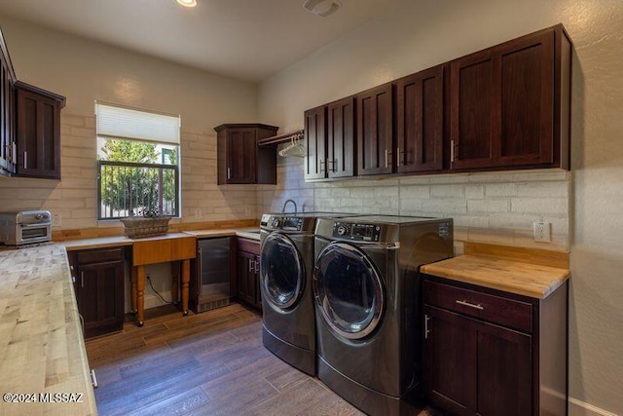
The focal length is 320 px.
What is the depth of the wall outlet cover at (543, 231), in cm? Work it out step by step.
Edge pixels: (542, 221), (542, 242)
Physical size ≈ 12.7 cm
Apparent size = 242 - 221 = 21 px
Distance from the camera = focal length * physical size / apparent size = 320 * 12.7 / 21 = 193.5 cm
